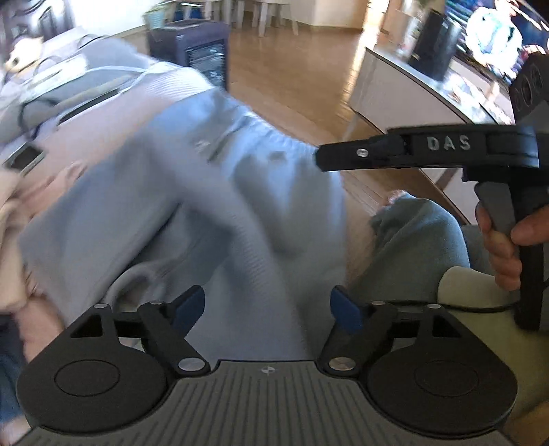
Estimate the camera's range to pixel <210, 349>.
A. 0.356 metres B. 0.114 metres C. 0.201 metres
C
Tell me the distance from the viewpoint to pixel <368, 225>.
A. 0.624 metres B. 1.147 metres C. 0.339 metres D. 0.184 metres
C
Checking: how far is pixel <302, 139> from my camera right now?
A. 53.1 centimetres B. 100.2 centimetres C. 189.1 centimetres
B
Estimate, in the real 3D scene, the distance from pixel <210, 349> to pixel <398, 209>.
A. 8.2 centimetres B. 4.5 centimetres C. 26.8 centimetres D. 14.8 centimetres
C
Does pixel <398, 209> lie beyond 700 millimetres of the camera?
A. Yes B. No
B
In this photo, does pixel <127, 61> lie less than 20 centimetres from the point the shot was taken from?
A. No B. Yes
A
